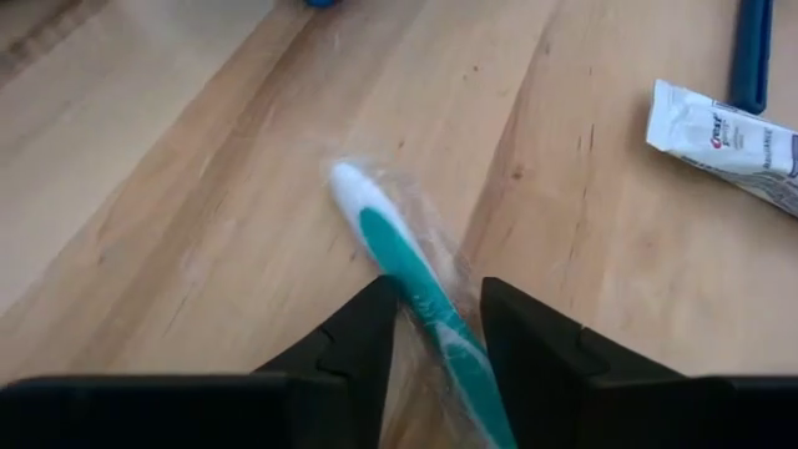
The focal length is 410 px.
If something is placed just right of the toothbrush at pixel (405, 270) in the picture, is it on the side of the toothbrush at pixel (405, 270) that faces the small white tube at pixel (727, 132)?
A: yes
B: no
A
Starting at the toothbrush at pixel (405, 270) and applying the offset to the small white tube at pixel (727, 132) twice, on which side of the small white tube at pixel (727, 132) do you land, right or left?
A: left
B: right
B
